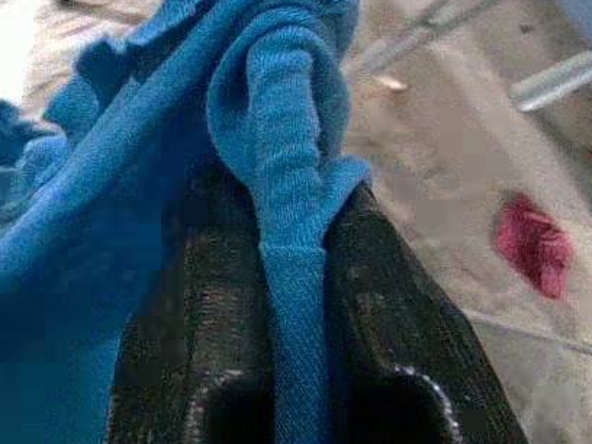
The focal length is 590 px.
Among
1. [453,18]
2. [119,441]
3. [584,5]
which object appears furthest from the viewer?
[453,18]

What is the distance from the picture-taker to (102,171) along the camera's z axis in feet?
0.293

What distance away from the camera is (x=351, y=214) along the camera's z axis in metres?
0.072

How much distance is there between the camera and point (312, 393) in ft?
0.209

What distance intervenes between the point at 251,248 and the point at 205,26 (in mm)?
35

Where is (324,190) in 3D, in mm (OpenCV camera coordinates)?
(3, -4, 73)

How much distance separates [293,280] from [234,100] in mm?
28

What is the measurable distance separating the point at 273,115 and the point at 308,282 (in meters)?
0.021

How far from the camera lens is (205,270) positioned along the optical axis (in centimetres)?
6.2

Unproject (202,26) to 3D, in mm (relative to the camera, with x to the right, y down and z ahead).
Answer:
(-13, -28, 81)

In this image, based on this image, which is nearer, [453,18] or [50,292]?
[50,292]

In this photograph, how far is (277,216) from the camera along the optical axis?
0.068m

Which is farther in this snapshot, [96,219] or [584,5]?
[584,5]

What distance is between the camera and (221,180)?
0.254 ft

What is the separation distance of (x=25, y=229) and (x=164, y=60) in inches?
1.38

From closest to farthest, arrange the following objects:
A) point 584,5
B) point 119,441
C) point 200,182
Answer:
point 119,441 → point 200,182 → point 584,5

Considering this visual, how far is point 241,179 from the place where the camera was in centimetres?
7.6

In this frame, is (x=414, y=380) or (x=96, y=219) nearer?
(x=414, y=380)

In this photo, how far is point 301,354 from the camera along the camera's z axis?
0.210 feet

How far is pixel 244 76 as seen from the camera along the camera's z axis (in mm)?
79

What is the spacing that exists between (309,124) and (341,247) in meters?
0.016

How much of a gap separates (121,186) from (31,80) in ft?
2.861

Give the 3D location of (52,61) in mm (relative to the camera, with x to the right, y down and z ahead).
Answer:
(-382, -252, 868)
